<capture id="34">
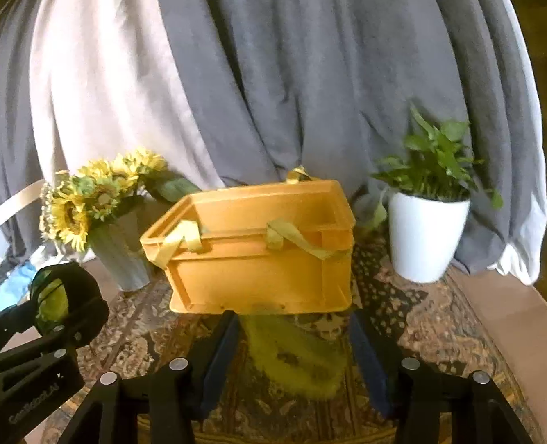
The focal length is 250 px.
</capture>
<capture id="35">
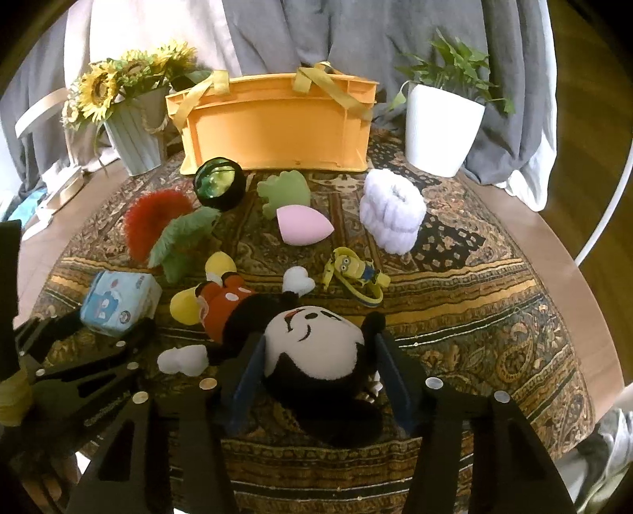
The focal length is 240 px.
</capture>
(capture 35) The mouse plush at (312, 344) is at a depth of 104 millimeters.
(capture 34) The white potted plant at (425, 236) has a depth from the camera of 327 millimeters.
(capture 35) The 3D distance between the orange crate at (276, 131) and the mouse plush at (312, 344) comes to 295 millimeters.
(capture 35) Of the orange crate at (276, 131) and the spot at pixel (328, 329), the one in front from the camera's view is the spot at pixel (328, 329).
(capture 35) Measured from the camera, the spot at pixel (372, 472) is 106 millimeters away.
